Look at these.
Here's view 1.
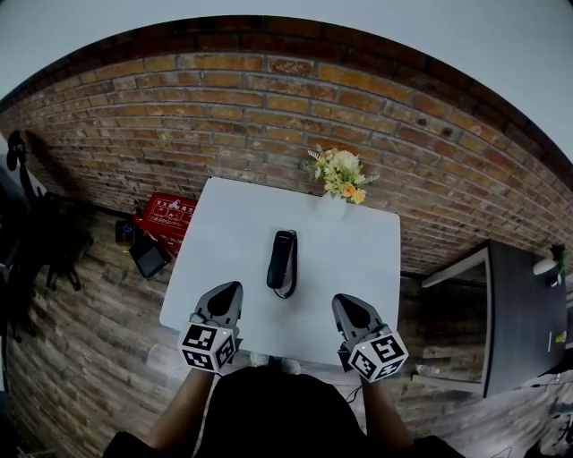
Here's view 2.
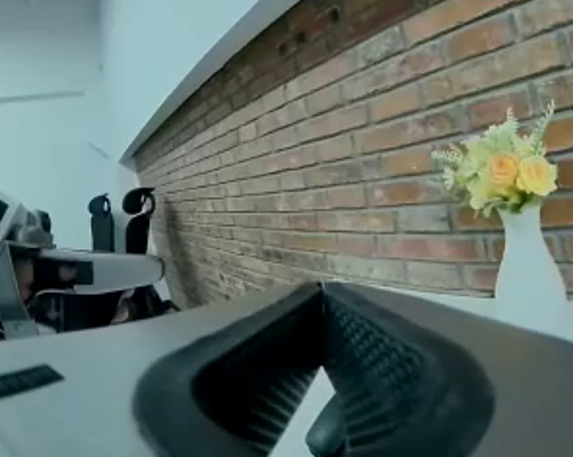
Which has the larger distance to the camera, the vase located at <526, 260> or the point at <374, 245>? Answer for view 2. The point at <374, 245>.
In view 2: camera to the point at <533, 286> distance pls 31.9 cm.
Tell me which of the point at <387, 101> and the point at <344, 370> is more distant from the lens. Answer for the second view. The point at <387, 101>.
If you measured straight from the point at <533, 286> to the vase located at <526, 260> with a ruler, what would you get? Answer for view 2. 3.5 cm.
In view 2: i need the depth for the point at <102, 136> 229.8 cm.
